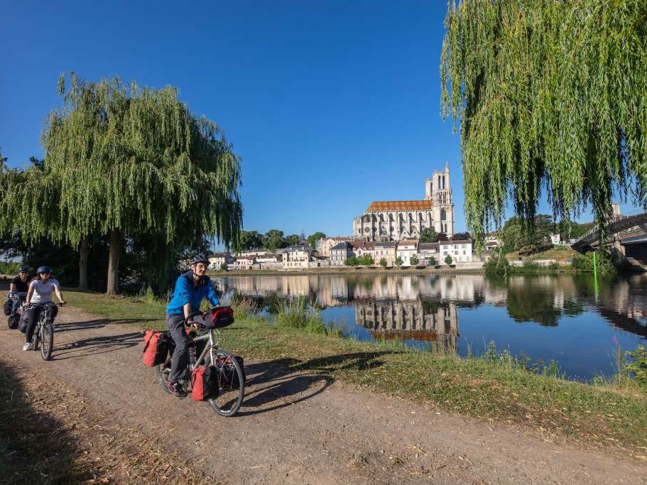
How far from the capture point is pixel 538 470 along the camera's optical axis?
3370mm

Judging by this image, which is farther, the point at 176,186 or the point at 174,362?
the point at 176,186

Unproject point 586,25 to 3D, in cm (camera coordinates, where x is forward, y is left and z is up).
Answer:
(470, -314, 259)

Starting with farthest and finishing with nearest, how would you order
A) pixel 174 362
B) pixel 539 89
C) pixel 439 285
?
1. pixel 439 285
2. pixel 539 89
3. pixel 174 362

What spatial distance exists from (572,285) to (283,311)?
38.0 meters

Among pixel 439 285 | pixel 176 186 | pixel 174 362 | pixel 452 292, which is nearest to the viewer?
pixel 174 362

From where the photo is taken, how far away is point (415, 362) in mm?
6710

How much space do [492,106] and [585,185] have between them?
189 centimetres

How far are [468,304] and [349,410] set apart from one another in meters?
25.3

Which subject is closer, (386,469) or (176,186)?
(386,469)

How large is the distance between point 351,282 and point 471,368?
60485 mm

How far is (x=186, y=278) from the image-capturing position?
4.90 m

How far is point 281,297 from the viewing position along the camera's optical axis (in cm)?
3095

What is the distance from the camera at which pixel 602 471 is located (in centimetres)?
338

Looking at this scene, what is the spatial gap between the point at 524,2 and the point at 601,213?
3.80 metres

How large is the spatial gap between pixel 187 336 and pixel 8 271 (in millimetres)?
55314

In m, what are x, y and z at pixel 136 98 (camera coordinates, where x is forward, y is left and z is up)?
(15.98, 7.85, 6.04)

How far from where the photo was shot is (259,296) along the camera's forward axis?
36.5 meters

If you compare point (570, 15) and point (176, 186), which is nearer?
point (570, 15)

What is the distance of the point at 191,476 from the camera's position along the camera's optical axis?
3235 mm

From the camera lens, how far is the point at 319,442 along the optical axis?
3849 mm

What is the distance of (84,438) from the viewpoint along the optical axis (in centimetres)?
390

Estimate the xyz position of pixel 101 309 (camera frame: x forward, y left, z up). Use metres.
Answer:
(12.87, 7.52, -2.29)
